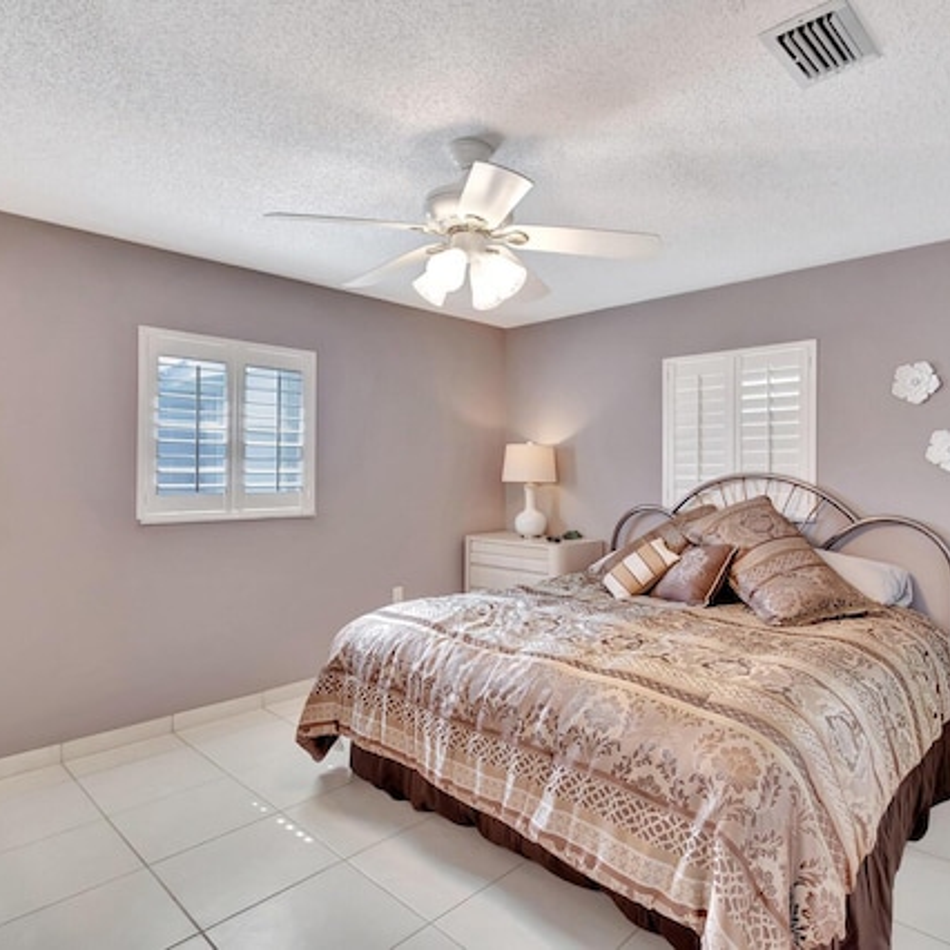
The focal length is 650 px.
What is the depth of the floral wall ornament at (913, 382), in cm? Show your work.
Edges: (890, 383), (942, 383)
Actual size ~ 25.6 cm
Size in pixels = 942 - 890 = 52 px
Depth = focal length * actual size / size in pixels = 650 * 25.6 / 52 = 320.0 cm
